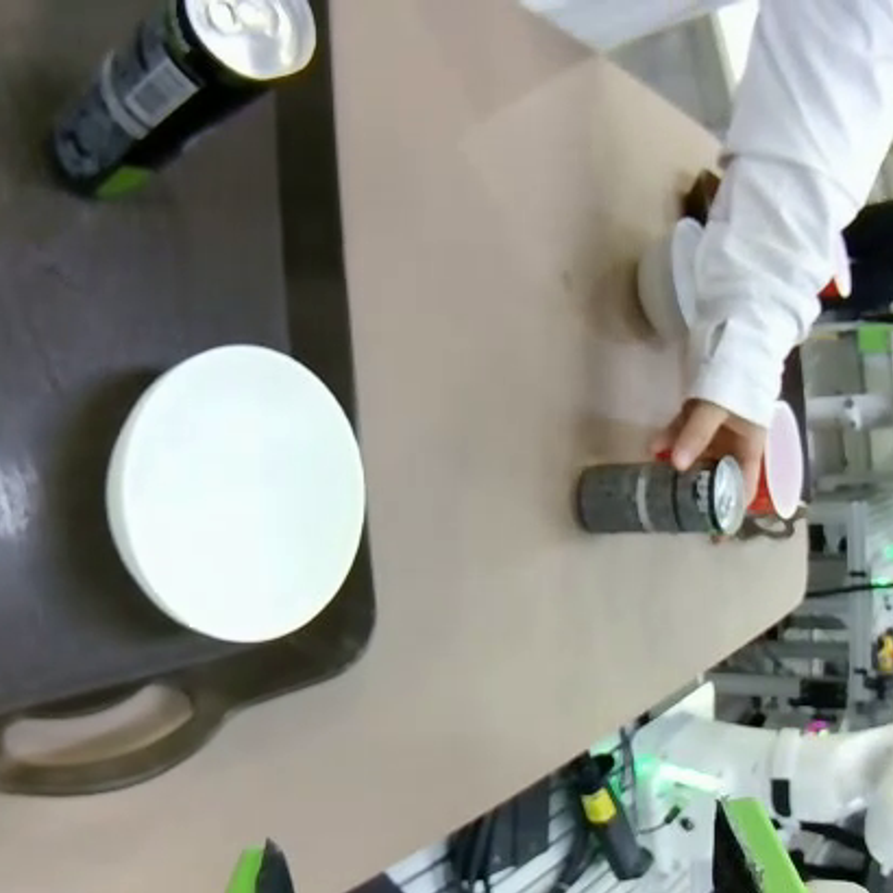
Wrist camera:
To grasp the can at (x=621, y=499), what opening width is needed, in cm? Reply in plain English.
The width across the can at (x=621, y=499) works out to 4.8 centimetres.
When you look at this picture and think about how far things are from the camera, which would you say is nearer, the small round whitish bowl at (x=669, y=262) or the white bowl at (x=234, y=484)? Reply in plain English.
The nearer to the camera, of the small round whitish bowl at (x=669, y=262) and the white bowl at (x=234, y=484), is the white bowl.
What is the distance between the camera and the can at (x=621, y=499), in cm? Reply in plain English.
In this image, the depth of the can at (x=621, y=499) is roughly 54.0 centimetres.
